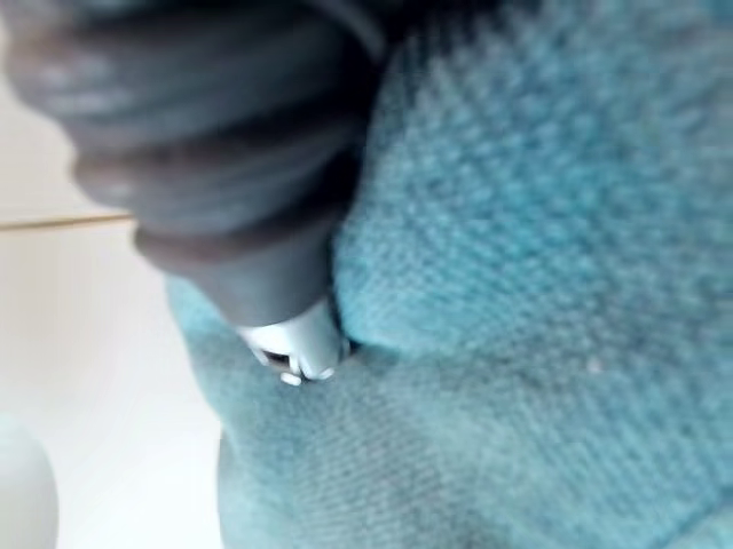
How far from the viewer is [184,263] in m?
0.082

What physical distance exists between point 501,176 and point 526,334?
29mm

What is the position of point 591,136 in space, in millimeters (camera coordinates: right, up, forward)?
(35, 22, 51)

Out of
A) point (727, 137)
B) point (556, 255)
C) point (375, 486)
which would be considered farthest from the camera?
point (375, 486)

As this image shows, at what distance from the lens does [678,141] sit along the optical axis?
44 mm

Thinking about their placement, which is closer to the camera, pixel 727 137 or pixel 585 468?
pixel 727 137

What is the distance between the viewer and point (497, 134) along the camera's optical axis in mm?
57

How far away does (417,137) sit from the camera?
6.0cm

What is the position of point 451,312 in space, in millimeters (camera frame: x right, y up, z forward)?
(18, -5, 66)

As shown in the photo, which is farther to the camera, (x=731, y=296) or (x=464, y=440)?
(x=464, y=440)

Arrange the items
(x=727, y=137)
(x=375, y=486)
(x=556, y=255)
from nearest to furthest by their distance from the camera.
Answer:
(x=727, y=137)
(x=556, y=255)
(x=375, y=486)

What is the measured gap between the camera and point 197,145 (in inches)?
2.45

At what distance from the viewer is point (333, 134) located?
6.8cm

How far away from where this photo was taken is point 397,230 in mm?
63

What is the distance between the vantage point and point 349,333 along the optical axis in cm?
8.1

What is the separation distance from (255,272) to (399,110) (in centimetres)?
4.6

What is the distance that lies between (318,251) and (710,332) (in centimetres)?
6.8

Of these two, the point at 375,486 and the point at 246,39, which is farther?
the point at 375,486

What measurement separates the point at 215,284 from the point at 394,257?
0.046 m

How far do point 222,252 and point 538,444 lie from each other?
0.076 m

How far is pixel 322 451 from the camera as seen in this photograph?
0.284 feet

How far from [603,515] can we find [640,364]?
0.032 meters

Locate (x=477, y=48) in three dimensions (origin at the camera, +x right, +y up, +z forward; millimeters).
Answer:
(18, 37, 53)
